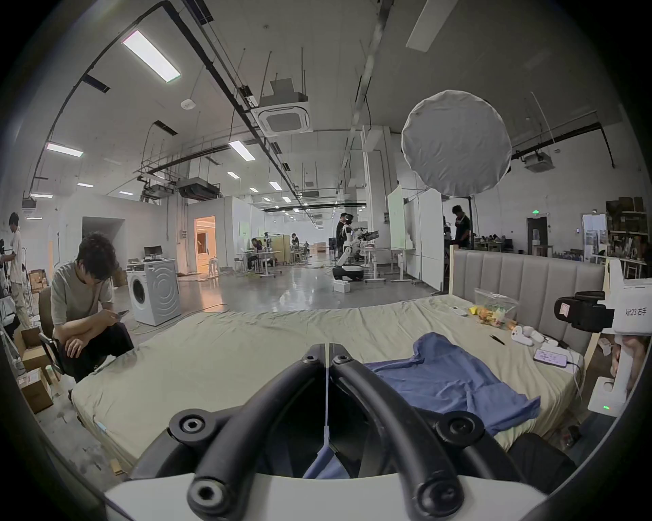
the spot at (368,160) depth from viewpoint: 601 cm
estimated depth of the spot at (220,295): 369 cm
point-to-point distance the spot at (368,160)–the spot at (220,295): 609 cm
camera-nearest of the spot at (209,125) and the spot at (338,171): the spot at (209,125)
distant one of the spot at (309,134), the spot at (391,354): the spot at (309,134)
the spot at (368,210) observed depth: 640 cm
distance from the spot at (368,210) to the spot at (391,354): 621 cm
